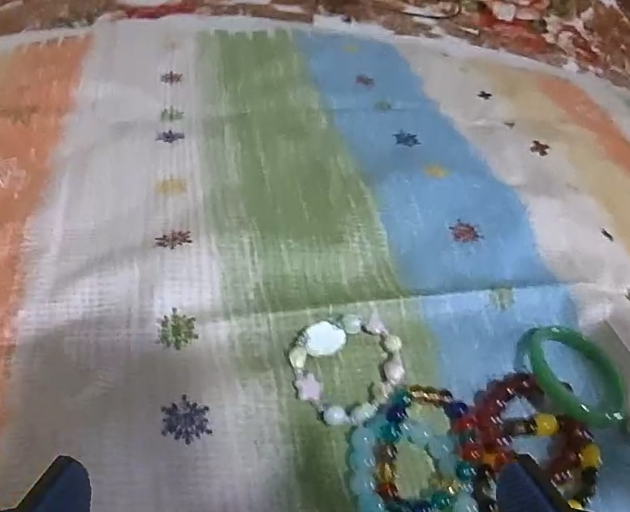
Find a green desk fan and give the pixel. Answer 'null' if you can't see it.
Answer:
null
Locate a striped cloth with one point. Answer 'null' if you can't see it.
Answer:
(91, 291)
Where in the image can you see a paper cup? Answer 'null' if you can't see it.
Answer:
null
